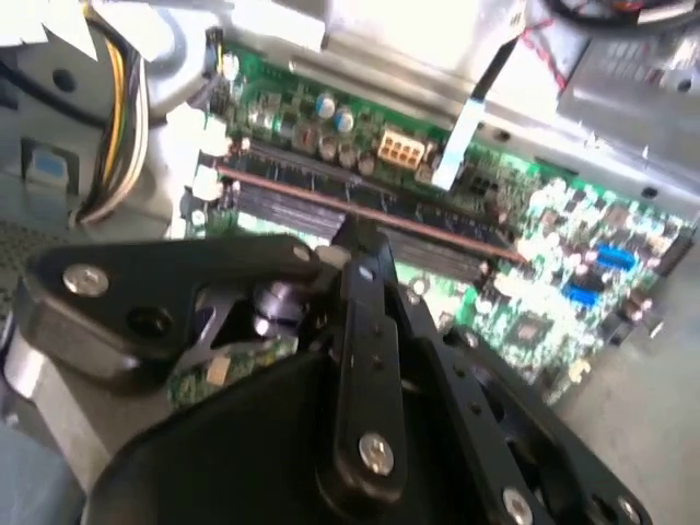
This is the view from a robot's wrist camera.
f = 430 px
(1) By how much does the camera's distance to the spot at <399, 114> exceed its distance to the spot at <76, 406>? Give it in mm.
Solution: About 127 mm
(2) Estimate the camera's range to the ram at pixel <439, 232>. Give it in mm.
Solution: About 184 mm
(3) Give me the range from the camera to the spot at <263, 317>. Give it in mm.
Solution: About 108 mm
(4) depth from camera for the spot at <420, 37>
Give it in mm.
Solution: About 190 mm
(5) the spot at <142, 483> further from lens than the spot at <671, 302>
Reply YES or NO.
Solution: NO
